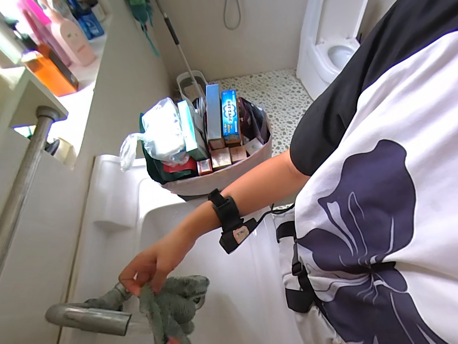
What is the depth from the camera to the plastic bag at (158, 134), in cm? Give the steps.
Edges: (168, 97), (168, 163)
True size parallel to the image plane ~ 13.5 cm
Size in the image = 163 - 97 = 66 px
Focal length ~ 210 px
Depth = focal length * true size / size in the image = 210 * 13.5 / 66 = 43.0 cm
